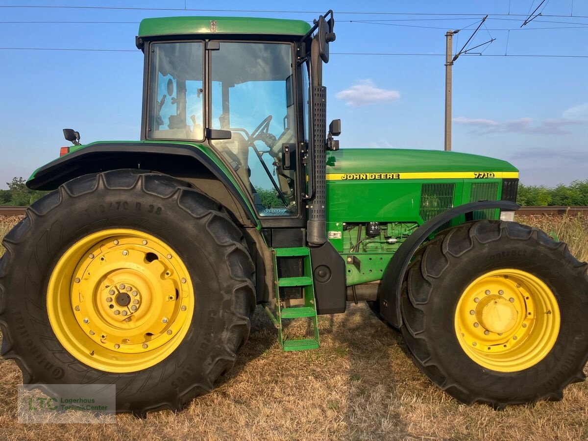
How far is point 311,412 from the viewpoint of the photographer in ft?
7.69

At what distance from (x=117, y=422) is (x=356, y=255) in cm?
200

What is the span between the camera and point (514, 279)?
2.62 meters

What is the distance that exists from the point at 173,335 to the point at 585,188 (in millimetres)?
15712

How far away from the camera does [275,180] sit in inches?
115

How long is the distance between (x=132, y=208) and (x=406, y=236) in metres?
2.16

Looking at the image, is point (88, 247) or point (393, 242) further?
point (393, 242)

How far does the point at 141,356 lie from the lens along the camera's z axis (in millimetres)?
2441

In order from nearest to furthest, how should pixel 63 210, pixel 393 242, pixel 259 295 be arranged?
pixel 63 210 < pixel 259 295 < pixel 393 242

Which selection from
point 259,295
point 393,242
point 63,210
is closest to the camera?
point 63,210

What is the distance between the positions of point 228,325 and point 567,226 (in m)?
7.16

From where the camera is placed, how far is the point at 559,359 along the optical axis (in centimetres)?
248

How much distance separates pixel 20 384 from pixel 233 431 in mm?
1593

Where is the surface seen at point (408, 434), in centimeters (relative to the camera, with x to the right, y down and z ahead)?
(64, 120, 218)

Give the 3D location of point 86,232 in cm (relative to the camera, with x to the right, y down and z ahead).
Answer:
(-123, 7, 232)

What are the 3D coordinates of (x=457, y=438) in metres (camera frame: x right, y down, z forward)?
(0.90, 1.21, 2.16)

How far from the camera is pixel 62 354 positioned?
2312mm

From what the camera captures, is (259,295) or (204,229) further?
(259,295)

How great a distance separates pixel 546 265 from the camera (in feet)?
8.16

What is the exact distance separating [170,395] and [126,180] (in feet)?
4.25

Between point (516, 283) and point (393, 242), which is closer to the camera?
point (516, 283)

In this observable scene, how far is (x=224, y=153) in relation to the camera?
2.78 m

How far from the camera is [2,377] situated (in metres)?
2.76
